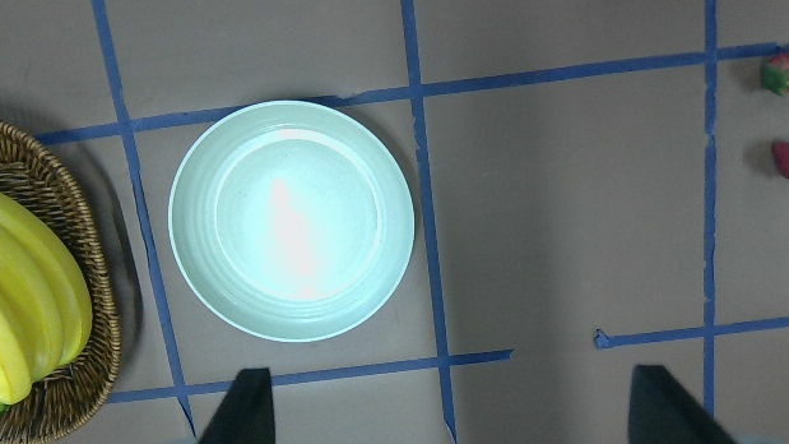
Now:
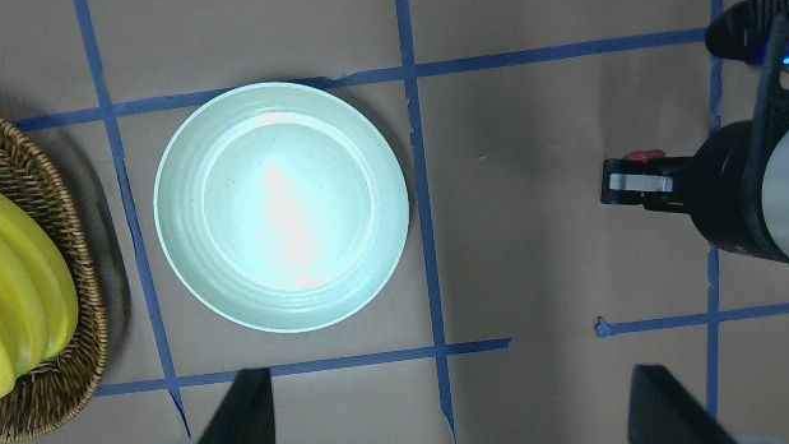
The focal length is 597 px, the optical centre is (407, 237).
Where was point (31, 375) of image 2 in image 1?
[44, 382]
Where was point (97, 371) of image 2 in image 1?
[109, 378]
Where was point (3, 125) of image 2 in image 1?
[25, 139]
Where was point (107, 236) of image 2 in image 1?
[122, 247]
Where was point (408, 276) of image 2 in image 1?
[413, 287]
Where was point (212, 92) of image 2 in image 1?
[226, 109]
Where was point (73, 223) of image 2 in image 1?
[90, 234]
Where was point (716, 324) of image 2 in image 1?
[712, 338]
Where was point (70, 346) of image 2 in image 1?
[83, 354]
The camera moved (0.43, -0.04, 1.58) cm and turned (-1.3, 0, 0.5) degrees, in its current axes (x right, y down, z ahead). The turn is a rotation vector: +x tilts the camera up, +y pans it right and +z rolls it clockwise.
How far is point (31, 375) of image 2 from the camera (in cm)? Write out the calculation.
Match in image 1: (44, 382)
Lens distortion: small
Without the rotation = (44, 382) rotated by (1.3, 0, -0.5) degrees = (47, 371)
Shift in x = 47 - 31 = 16 px
Pixels from centre = 47 - 407 = -360 px
Depth = (focal length × move right - pixels from centre × move ahead) / shift = (597 × 0.43 - (-360) × 1.58) / 16 = (256.71 - (-568.8)) / 16 = 825.51 / 16 = 51.6 cm
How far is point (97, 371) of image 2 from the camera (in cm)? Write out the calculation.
Match in image 1: (109, 378)
Lens distortion: small
Without the rotation = (109, 378) rotated by (1.3, 0, -0.5) degrees = (112, 366)
Shift in x = 112 - 97 = 15 px
Pixels from centre = 112 - 407 = -295 px
Depth = (focal length × move right - pixels from centre × move ahead) / shift = (597 × 0.43 - (-295) × 1.58) / 15 = (256.71 - (-466.1)) / 15 = 722.81 / 15 = 48.2 cm
